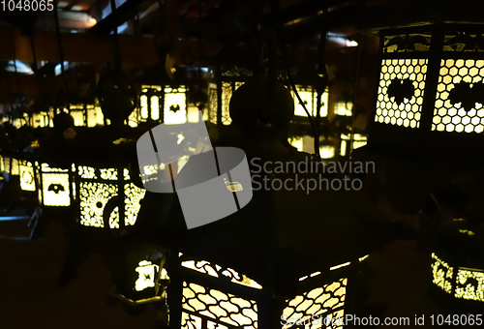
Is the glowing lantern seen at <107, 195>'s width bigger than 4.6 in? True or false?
True.
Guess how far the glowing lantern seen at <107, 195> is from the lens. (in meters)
1.598
